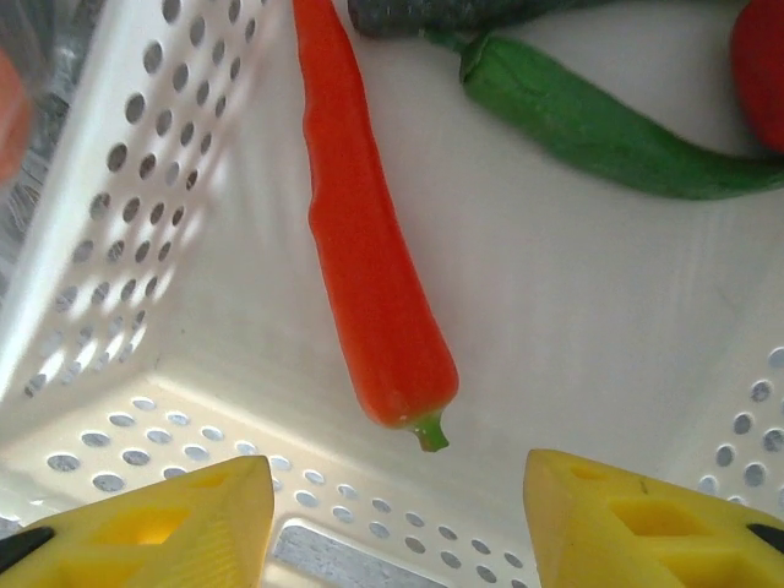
Q1. When the green pepper at column 588, row 129 and the long red pepper at column 368, row 270 are slid together sideways, which edge of the long red pepper at column 368, row 270 makes contact, left or right?
A1. Right

Q2. If paper is unrolled rightward across the image from beyond both, which of the green pepper at column 588, row 129 or the long red pepper at column 368, row 270 vanishes under it first?
A2. The long red pepper

Q3. Reading the image from its top edge downward, does the long red pepper at column 368, row 270 come after the green pepper at column 588, row 129?
A3. Yes

